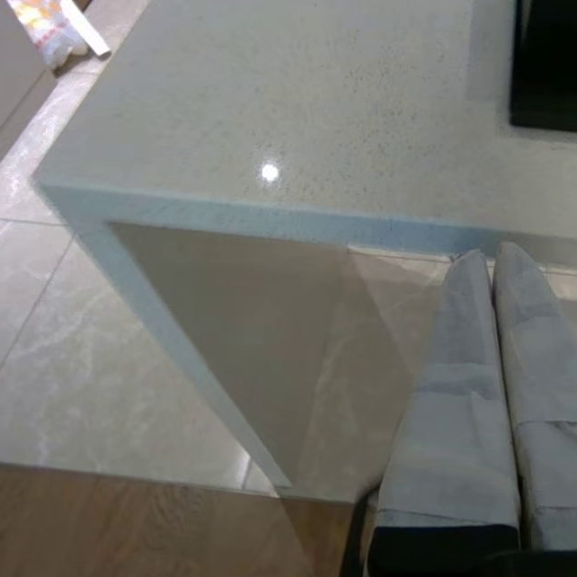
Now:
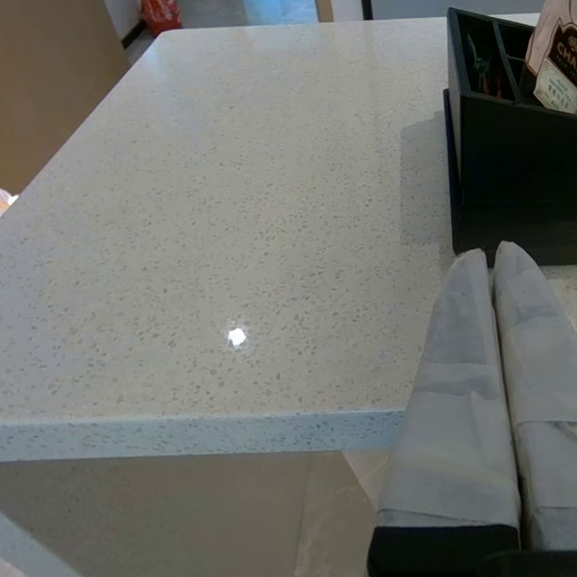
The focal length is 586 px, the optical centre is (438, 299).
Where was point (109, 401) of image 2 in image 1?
[238, 189]
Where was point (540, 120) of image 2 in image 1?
out of view
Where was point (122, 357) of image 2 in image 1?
[245, 159]
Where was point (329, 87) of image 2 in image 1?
out of view
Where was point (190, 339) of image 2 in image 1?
[296, 152]
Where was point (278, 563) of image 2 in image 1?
[307, 368]
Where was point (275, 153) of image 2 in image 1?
[362, 0]
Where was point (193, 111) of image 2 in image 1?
out of view
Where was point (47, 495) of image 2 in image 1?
[164, 263]
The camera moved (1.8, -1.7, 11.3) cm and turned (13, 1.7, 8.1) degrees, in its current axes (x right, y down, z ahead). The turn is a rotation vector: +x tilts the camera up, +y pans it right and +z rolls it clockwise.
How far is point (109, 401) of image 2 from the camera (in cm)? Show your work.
In image 1: (238, 189)
Lens distortion: small
Without the rotation = (238, 189) rotated by (-13, -1.7, -8.1) degrees = (217, 353)
Parallax in x = 217 - 109 = 108 px
Pixels from centre = 217 - 438 = -221 px
Depth = (focal length · move right - pixels from centre · move ahead) / parallax = (586 · 1.8 - (-221) · 11.3) / 108 = (1054.8 - (-2497.3)) / 108 = 3552.1 / 108 = 32.9 cm
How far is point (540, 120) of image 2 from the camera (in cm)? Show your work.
In image 1: out of view, so can't triangulate
Depth by eye ≈ 37.7 cm
